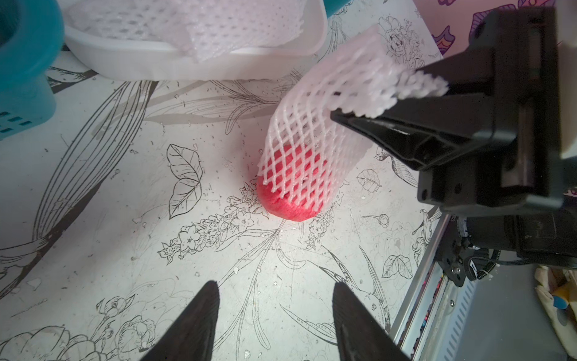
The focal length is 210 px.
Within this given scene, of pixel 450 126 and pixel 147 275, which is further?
pixel 147 275

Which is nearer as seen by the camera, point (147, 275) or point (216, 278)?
point (147, 275)

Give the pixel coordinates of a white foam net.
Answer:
(325, 123)

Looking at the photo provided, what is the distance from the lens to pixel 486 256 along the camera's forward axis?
42.3 centimetres

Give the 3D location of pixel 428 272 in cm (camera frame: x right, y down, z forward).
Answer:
(22.5, 13.8, 34.8)

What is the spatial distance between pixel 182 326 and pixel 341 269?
233 mm

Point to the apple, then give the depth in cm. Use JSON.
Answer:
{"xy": [289, 205], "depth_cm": 17.9}

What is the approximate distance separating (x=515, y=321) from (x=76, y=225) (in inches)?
28.58

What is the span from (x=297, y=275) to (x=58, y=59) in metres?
0.293

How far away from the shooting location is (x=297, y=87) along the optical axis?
140mm

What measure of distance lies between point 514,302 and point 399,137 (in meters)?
0.556

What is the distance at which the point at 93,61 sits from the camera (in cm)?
14.8

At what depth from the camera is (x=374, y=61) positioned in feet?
0.358

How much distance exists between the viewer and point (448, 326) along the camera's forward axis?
13.69 inches

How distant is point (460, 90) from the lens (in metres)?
0.116

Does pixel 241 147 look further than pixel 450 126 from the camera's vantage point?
Yes

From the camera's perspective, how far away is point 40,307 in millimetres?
139

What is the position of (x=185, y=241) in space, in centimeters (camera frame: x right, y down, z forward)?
(-9.7, 5.3, 18.8)

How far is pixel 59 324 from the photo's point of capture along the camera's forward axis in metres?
0.143
